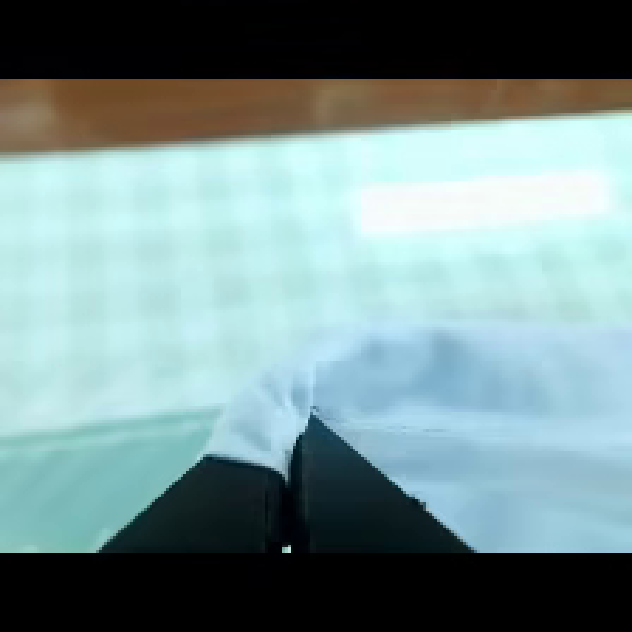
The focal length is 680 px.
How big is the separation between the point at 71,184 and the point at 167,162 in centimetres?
11.8

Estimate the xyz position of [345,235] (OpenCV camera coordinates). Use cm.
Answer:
(6.1, -10.9, 80.6)

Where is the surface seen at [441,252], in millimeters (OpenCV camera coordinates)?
(175, -89, 805)

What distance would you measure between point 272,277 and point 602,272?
398mm

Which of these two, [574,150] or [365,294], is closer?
[365,294]

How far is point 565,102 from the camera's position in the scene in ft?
3.126

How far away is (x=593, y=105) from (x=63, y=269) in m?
0.750

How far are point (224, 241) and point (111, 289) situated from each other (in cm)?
14.0

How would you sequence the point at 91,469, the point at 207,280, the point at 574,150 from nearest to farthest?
the point at 91,469, the point at 207,280, the point at 574,150

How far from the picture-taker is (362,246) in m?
0.798

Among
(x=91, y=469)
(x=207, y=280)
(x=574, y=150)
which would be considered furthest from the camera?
(x=574, y=150)

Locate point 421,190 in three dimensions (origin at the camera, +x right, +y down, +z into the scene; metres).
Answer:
(0.161, -0.172, 0.854)

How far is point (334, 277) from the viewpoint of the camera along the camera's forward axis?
77.2 centimetres

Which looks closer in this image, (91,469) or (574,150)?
(91,469)

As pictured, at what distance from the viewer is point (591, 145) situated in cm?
91.6

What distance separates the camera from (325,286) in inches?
30.12

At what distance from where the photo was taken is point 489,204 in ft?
2.794

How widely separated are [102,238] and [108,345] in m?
0.142

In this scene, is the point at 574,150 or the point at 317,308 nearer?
the point at 317,308

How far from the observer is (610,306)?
0.790 metres

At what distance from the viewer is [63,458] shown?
0.638m

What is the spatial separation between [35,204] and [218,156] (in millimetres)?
227

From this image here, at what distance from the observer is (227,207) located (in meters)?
0.812
